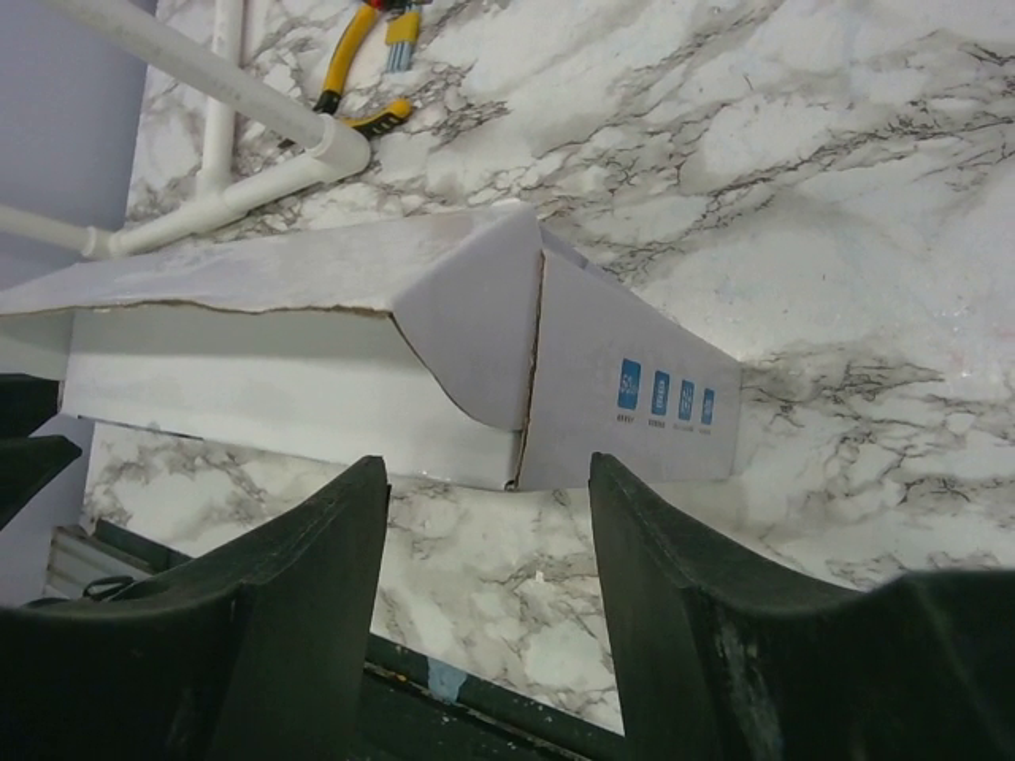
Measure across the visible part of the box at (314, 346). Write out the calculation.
True span: about 30.2 cm
Edges: (68, 346), (712, 346)
Apparent span = 712 - 68 = 644 px
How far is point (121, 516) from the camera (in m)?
0.665
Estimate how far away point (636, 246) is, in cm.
36.5
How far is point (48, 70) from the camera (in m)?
0.706
